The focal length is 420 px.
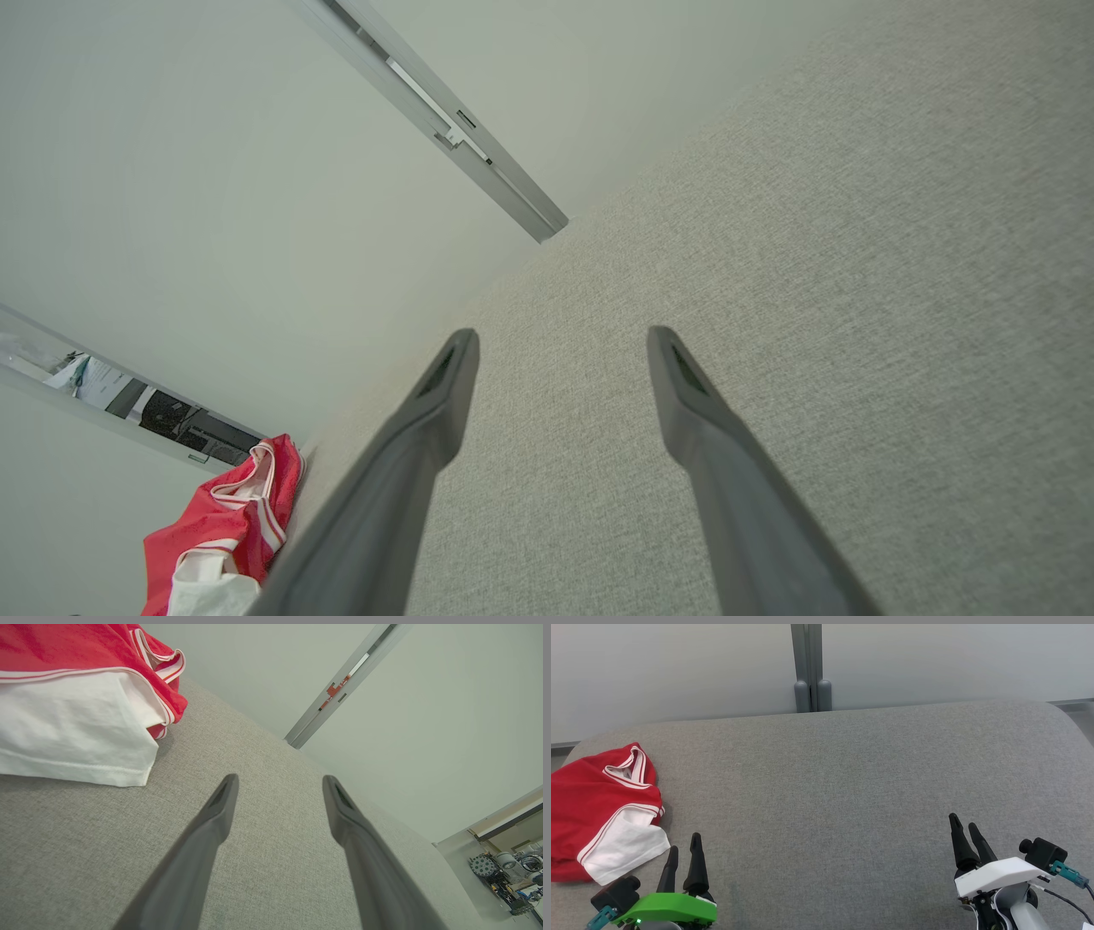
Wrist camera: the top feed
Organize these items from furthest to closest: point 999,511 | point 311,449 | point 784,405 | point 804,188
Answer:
point 311,449 > point 804,188 > point 784,405 > point 999,511

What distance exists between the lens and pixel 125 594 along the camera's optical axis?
25.70 inches

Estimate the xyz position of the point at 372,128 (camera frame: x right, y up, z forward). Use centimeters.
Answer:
(-28.4, 28.8, 68.0)

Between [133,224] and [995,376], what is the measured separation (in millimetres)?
1154

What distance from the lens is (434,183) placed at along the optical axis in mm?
736

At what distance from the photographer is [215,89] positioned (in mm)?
640

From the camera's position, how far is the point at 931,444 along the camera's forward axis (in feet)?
0.44

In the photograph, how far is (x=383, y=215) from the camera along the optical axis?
77.2cm

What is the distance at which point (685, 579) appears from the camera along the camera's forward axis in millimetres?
162

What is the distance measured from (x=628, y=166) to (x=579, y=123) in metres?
0.11

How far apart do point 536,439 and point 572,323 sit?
0.292 feet

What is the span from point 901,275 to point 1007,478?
0.08 metres

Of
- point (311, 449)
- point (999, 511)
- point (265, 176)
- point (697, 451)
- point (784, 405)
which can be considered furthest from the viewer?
point (265, 176)

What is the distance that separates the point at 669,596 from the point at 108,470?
41.10 inches

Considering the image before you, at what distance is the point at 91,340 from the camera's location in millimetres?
953

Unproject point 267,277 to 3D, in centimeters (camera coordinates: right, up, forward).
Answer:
(-57.2, 5.7, 85.3)

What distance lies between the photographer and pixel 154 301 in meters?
0.89

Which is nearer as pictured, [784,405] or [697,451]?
[697,451]

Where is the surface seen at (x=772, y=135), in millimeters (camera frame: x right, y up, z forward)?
(157, 117, 288)

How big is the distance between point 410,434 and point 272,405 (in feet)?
4.11

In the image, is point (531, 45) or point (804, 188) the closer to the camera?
point (804, 188)

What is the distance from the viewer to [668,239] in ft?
0.96
